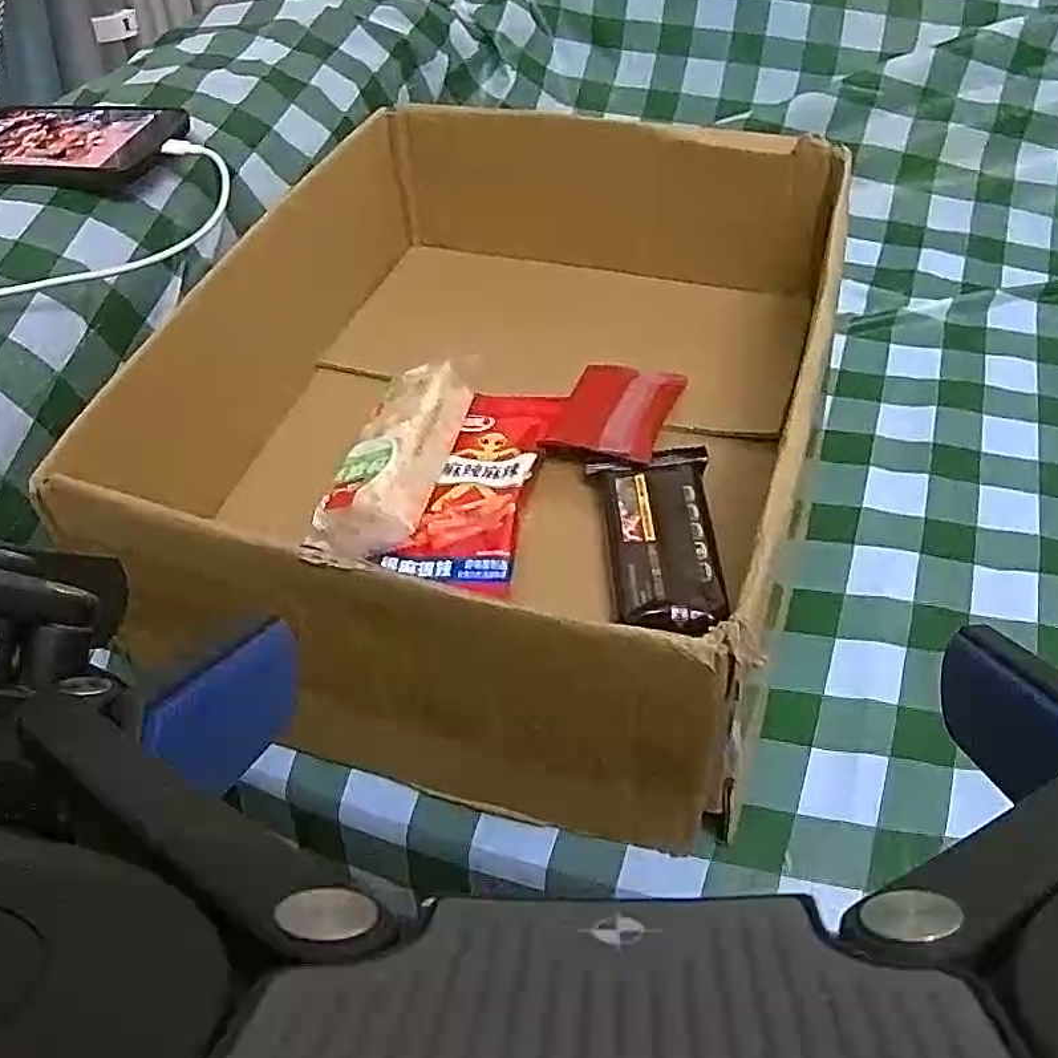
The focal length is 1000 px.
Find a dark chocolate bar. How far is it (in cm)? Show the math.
Position in the image: (665, 542)
Endpoints: (606, 557), (715, 537)
Size in the image = √((715 - 606)² + (557 - 537)²) = 111 px
True size ≈ 4.6 cm
Distance = focal length × true size / size in the image = 1000 × 4.6 / 111 = 41.4 cm
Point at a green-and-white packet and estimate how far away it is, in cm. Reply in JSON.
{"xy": [386, 475], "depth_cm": 42.1}
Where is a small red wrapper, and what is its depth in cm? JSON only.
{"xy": [619, 412], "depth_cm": 48.3}
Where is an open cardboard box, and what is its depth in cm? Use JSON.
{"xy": [420, 675], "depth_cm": 32.2}
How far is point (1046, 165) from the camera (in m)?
0.668
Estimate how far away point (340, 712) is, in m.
0.357
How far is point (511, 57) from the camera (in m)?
0.774
